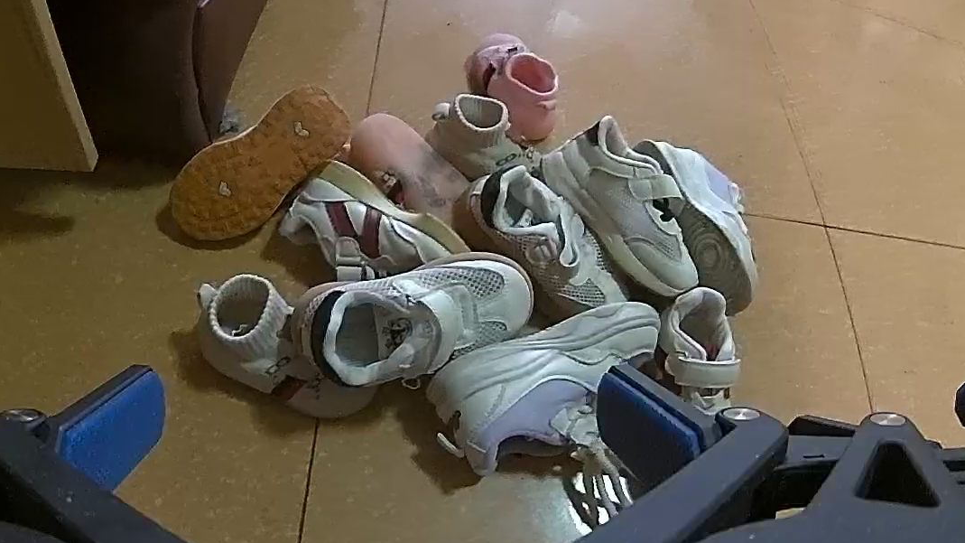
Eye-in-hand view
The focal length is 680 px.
If the pink shoe seen at (x=524, y=78) slides right in the image, does the sideways gap between it and the orange-soled shoe seen at (x=258, y=163) get smaller?
=> No
If the robot must leave behind whichever item appears nearer the top of the photo, which of the orange-soled shoe seen at (x=258, y=163) or the pink shoe seen at (x=524, y=78) does it take?
=> The orange-soled shoe
If the wrist camera were aimed at the orange-soled shoe seen at (x=258, y=163), which way should it pan to aim at the pink shoe seen at (x=524, y=78), right or left?
=> Right
Scanning the photo from top to bottom, do you reach the orange-soled shoe seen at (x=258, y=163) before the pink shoe seen at (x=524, y=78)?
=> No
